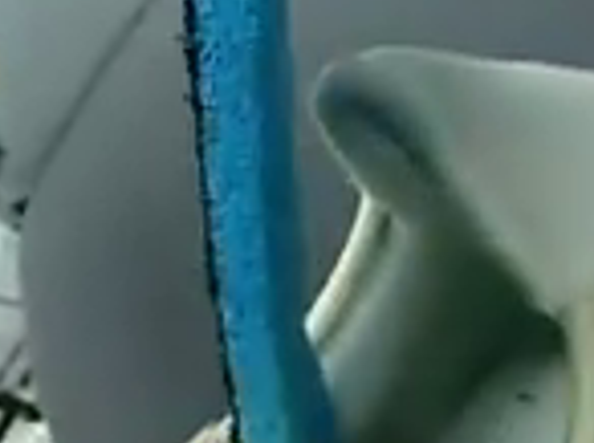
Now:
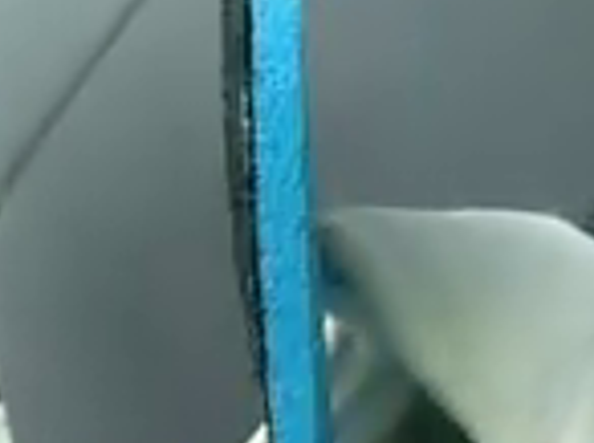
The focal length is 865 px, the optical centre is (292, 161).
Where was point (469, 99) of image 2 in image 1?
[505, 31]
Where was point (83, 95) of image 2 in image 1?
[112, 77]
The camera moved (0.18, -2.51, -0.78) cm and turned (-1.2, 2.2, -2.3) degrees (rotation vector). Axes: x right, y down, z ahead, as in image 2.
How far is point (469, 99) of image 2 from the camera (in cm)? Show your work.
Match in image 1: (505, 31)
Lens distortion: too large to triangulate
Depth: about 28.2 cm
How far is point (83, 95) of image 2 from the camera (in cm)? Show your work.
Match in image 1: (112, 77)
Lens distortion: small
Corrected for the turn = (112, 77) rotated by (1.2, -2.2, 2.3) degrees = (81, 50)
Parallax in y = 50 - 95 = -45 px
Pixels from centre = 50 - 161 = -111 px
Depth = (focal length * move down - pixels from centre * move ahead) / parallax = (865 * (-2.51) - (-111) * (-0.78)) / (-45) = (-2171.15 - 86.58) / (-45) = -2257.73 / (-45) = 50.2 cm
